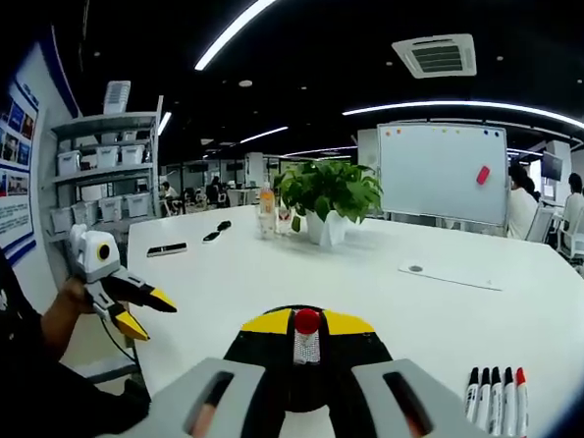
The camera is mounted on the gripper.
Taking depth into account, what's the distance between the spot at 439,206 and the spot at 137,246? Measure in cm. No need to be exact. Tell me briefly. Approximately 163 cm.
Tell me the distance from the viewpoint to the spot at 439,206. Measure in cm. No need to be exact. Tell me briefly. About 105 cm from the camera.
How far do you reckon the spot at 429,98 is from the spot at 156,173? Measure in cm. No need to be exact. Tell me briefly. 419 cm
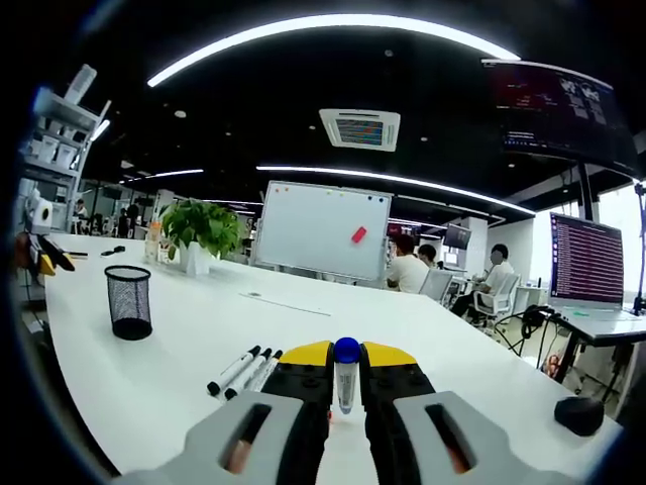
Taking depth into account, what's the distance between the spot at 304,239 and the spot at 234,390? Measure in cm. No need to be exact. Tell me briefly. Approximately 131 cm.
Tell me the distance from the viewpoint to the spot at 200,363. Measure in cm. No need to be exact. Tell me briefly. About 21 cm from the camera.
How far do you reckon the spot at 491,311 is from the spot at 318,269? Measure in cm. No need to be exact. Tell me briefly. 256 cm
